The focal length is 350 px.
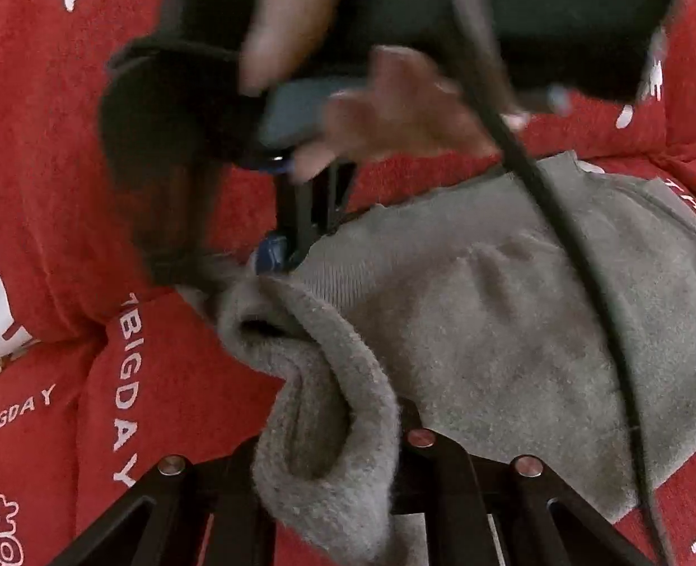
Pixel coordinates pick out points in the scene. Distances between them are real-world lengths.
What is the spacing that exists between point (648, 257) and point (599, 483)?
18.6 cm

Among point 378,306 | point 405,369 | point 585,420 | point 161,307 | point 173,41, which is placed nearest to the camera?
point 173,41

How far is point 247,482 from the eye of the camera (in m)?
0.07

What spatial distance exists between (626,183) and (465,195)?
0.18m

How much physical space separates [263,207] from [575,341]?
0.792ft

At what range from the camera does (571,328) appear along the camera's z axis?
0.618 ft

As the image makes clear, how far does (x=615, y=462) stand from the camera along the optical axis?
0.410 feet

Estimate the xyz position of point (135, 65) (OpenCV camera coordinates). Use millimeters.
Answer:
(-67, -68, 77)

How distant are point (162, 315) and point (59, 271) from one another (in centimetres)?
12.3

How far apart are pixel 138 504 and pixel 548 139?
1.180ft

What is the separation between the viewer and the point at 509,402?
6.74 inches

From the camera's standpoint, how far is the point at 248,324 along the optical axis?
12.2 centimetres

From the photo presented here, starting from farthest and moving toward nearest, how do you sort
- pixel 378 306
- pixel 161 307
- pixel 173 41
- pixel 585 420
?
1. pixel 161 307
2. pixel 378 306
3. pixel 585 420
4. pixel 173 41

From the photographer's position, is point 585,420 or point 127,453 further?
point 127,453

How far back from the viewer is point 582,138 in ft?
0.86

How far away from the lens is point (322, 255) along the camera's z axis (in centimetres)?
28.3

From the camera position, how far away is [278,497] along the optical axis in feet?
0.23

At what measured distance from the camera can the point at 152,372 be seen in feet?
0.87

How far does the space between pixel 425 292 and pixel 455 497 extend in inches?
7.19

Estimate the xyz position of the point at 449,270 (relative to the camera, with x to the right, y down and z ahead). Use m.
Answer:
(0.075, -0.009, 0.247)

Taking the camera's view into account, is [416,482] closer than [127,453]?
Yes

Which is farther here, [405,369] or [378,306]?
[378,306]

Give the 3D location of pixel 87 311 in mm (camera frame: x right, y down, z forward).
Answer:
(-290, 32, 306)
